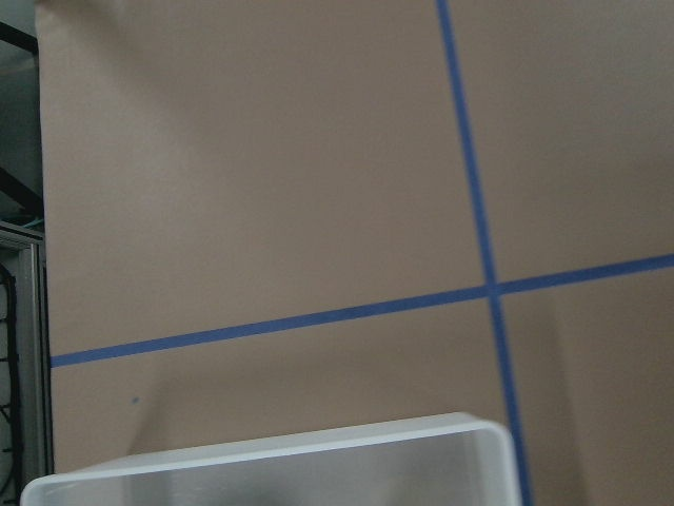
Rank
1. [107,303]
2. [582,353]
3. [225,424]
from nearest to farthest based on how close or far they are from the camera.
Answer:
[582,353] → [225,424] → [107,303]

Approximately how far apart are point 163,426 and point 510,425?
289 millimetres

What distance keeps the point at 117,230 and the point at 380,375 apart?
0.908 feet

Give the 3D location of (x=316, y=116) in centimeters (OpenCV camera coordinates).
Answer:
(-1.9, -12.7, 44.7)

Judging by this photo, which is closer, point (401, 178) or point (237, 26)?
point (401, 178)

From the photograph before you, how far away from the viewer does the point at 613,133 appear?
407 millimetres

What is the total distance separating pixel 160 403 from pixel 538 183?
1.228 ft

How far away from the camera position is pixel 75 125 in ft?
1.583

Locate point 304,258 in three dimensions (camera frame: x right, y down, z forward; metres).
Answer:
(-0.029, 0.003, 0.429)

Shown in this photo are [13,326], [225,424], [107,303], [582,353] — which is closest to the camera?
[582,353]

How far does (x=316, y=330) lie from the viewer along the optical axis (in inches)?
16.45

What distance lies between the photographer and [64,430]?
17.22 inches

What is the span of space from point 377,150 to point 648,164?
8.75 inches

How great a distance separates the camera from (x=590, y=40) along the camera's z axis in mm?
421

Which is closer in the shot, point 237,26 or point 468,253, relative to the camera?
point 468,253

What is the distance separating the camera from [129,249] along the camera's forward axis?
454 mm

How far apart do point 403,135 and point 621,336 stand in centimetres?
24.1

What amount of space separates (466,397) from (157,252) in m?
0.298

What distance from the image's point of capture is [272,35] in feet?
1.530

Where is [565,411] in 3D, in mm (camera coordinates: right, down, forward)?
(177, 121, 381)

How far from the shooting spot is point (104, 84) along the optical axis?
485 mm

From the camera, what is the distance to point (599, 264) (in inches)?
15.50

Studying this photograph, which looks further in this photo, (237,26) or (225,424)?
(237,26)
